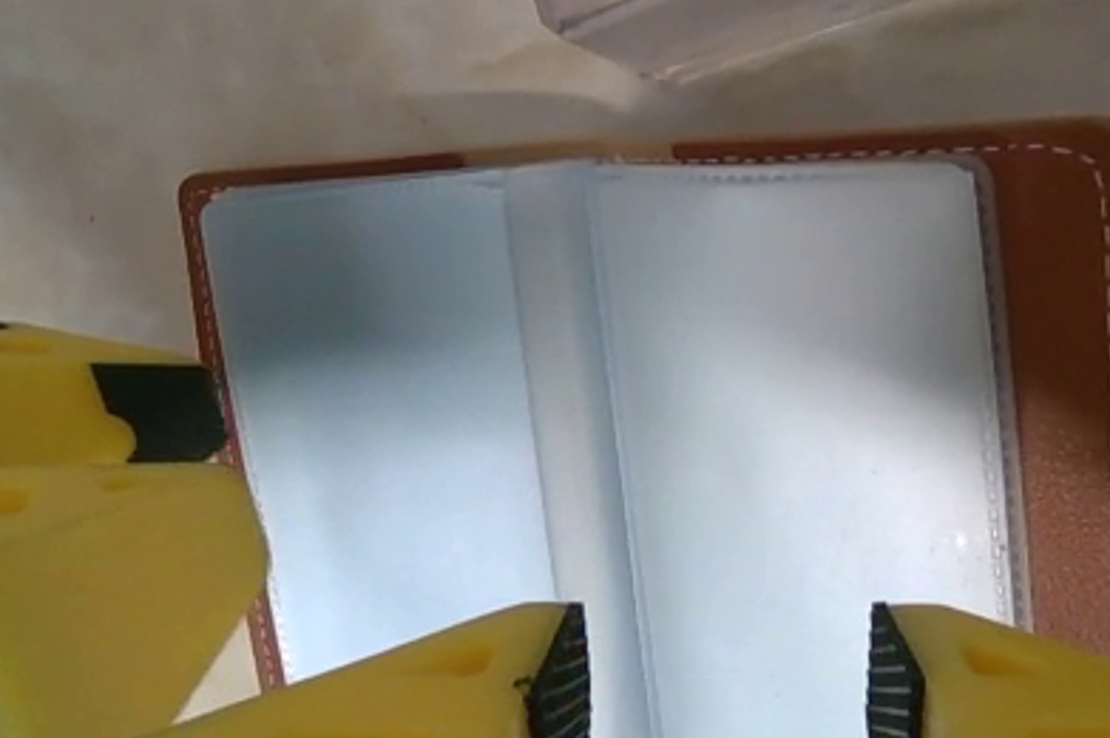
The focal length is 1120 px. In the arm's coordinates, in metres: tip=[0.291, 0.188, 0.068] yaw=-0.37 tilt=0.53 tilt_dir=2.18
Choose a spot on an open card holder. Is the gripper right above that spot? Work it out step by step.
Open card holder: at (1071, 398)
Spot straight below the gripper: (865, 508)
Offset right in the picture ~ 0.022 m
Offset up in the picture ~ 0.016 m
Picture right, in the arm's axes = (cos(yaw), sin(yaw)) = (cos(-0.37), sin(-0.37)) = (0.932, -0.362)
Picture up, in the arm's axes = (-sin(yaw), cos(yaw)) = (0.362, 0.932)
Move = offset right * picture right + offset up * picture up = 0.022 * (0.932, -0.362) + 0.016 * (0.362, 0.932) = (0.026, 0.007) m
Target = tip + move = (0.291, 0.188) + (0.026, 0.007) = (0.317, 0.195) m
Length of the move = sqrt(0.026**2 + 0.007**2) = 0.027 m
Lined up (within 0.02 m)? 0.027 >= 0.02, so no
